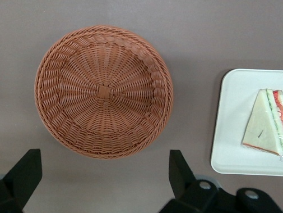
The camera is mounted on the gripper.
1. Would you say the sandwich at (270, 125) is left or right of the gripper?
right
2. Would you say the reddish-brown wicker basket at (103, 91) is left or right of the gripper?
left
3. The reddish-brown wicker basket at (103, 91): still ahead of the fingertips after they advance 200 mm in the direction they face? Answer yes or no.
yes
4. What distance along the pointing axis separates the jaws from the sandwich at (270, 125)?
26.9 cm
